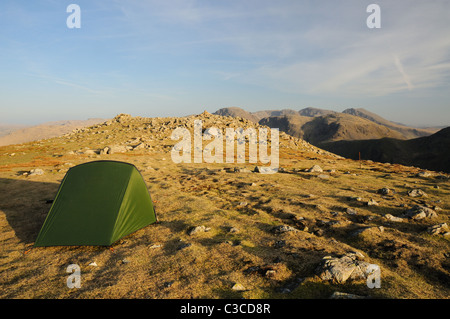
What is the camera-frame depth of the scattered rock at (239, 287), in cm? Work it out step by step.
Opposite edges: (231, 288), (245, 288)
Physical span across the view ~ 35.6 cm
Apparent span = 245 - 231 = 14 px
Focal length ~ 220 px
Depth = focal length * physical span / apparent span = 220 * 35.6 / 14 = 559.4 cm
